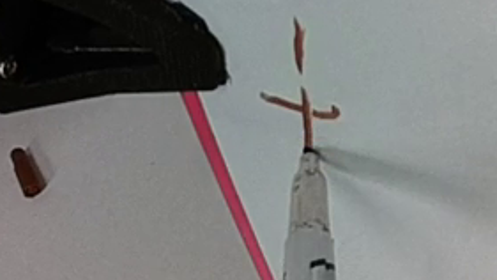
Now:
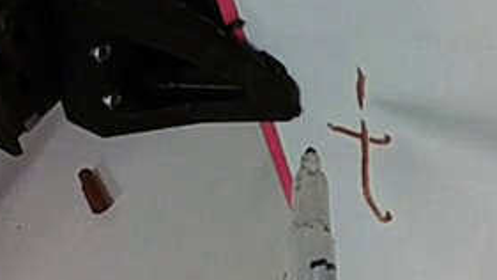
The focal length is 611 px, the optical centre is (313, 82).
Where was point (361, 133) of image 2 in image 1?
[302, 105]
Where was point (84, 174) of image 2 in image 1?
[16, 154]
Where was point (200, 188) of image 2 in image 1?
[138, 169]
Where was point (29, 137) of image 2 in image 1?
out of view
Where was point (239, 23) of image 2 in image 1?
out of view
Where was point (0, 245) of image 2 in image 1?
out of view
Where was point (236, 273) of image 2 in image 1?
[176, 264]
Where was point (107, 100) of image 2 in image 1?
out of view
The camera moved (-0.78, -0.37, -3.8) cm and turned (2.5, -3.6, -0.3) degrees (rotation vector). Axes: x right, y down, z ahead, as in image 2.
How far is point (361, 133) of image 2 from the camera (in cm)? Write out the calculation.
In image 1: (302, 105)
Lens distortion: small
With the camera's turn undone = (302, 105) rotated by (-2.5, 3.6, 0.3) degrees = (340, 132)
Shift in x = 340 - 361 = -21 px
Pixels from centre = 340 - 313 = 27 px
Depth = (focal length * move right - pixels from centre * move ahead) / shift = (611 * (-0.78) - 27 * (-3.8)) / (-21) = (-476.58 - (-102.6)) / (-21) = -373.98 / (-21) = 17.8 cm
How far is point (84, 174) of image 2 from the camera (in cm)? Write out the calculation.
In image 1: (16, 154)
Lens distortion: too large to triangulate
Depth by eye ≈ 43.2 cm
